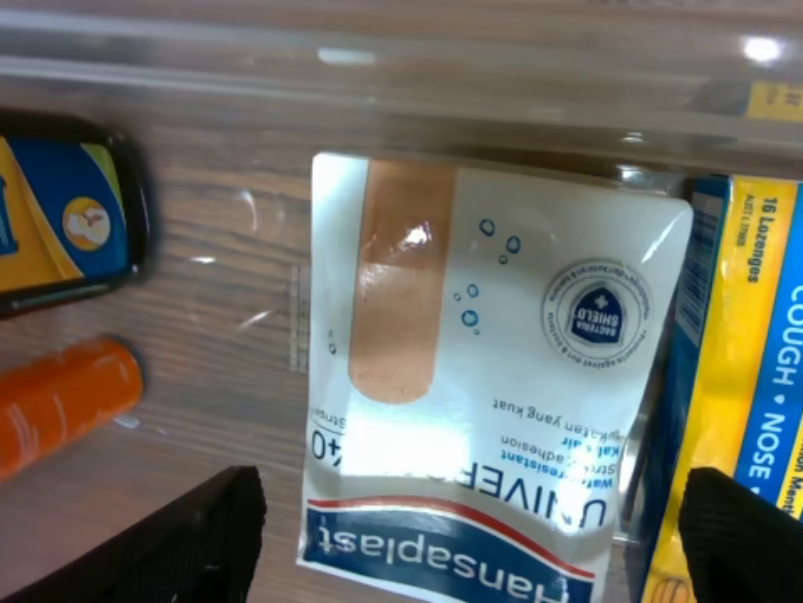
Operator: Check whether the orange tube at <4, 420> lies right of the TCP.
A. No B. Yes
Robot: A. No
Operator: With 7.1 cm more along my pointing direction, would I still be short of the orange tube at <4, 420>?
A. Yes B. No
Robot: B. No
